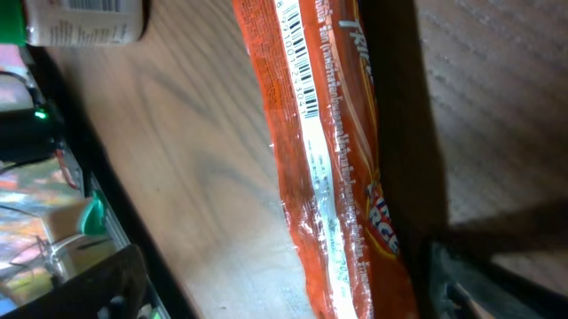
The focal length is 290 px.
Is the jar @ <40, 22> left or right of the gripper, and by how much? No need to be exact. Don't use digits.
left by twelve centimetres
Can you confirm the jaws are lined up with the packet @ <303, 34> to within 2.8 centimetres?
no
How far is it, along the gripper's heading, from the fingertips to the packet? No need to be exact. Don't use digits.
one centimetre
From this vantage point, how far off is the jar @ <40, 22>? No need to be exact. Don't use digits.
fifteen centimetres
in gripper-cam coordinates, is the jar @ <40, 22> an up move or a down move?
up
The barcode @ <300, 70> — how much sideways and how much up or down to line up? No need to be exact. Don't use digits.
right by one centimetre; up by six centimetres
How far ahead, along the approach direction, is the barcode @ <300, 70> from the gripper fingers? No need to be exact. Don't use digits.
one centimetre
